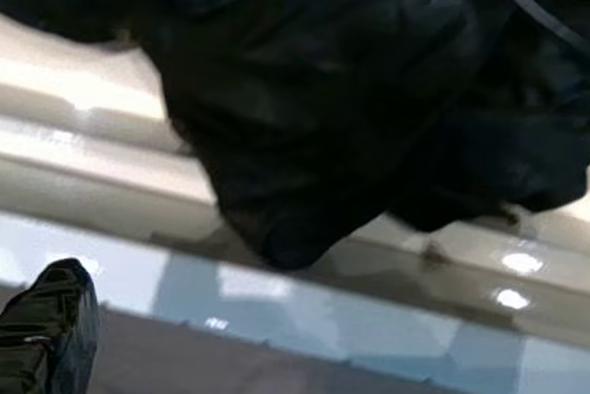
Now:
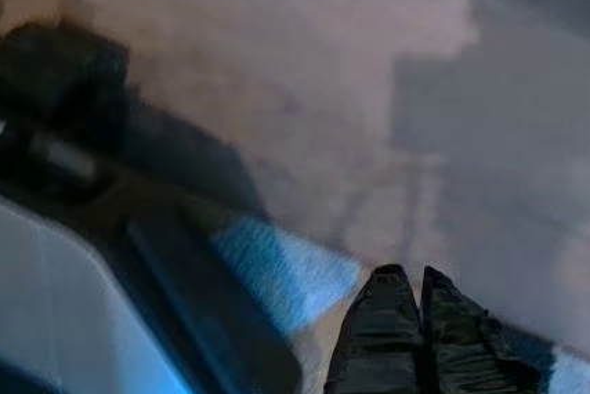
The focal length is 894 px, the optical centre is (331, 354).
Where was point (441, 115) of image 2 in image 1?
[249, 383]
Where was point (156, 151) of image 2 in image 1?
out of view
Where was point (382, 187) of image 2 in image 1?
out of view
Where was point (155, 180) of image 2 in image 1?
out of view
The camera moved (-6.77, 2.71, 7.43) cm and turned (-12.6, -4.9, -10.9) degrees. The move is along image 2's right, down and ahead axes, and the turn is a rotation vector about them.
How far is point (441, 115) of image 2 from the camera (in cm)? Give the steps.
Match in image 1: (249, 383)
Lens distortion: small
Without the rotation = (249, 383) rotated by (12.6, 4.9, 10.9) degrees = (340, 177)
Disparity in x = 340 - 441 = -101 px
Pixels from centre = 340 - 331 = 9 px
Depth = (focal length × move right - pixels from centre × move ahead) / disparity = (894 × (-6.77) - 9 × 7.43) / (-101) = (-6052.38 - 66.87) / (-101) = -6119.25 / (-101) = 60.6 cm
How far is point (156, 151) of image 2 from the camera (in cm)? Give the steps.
Match in image 1: out of view, so can't triangulate
Estimated depth ≈ 66.2 cm
